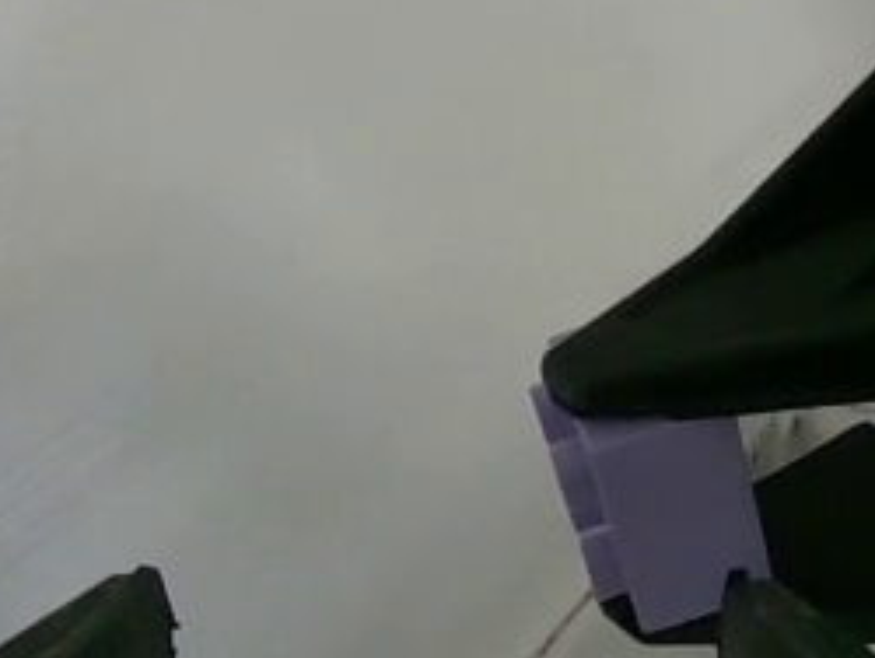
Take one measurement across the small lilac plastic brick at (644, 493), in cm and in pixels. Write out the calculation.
True span ≈ 2.4 cm
Opposite edges: (573, 517), (747, 461)
Apparent span = √((747 − 573)² + (517 − 461)²) = 183 px
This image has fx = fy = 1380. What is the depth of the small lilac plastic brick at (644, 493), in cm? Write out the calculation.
Depth = focal length × true span ÷ apparent span = 1380 × 2.4 ÷ 183 = 18.1 cm
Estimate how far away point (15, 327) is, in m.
0.36
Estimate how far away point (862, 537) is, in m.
0.19
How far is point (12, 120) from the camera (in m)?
0.35
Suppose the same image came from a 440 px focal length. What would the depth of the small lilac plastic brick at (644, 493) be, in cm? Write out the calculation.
Depth = focal length × true span ÷ apparent span = 440 × 2.4 ÷ 183 = 5.8 cm
